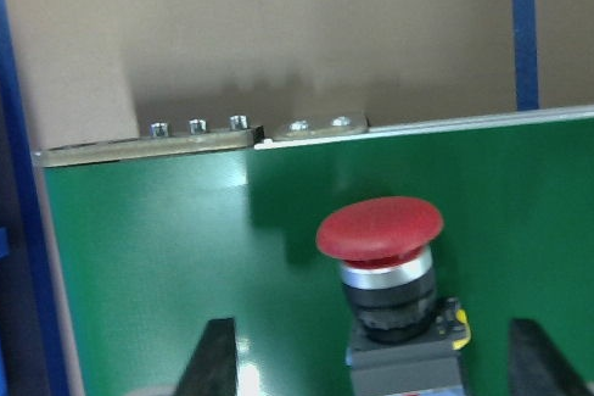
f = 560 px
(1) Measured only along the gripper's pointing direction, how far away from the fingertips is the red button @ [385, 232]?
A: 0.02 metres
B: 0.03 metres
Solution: A
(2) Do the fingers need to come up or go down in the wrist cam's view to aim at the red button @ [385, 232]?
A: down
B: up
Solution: B
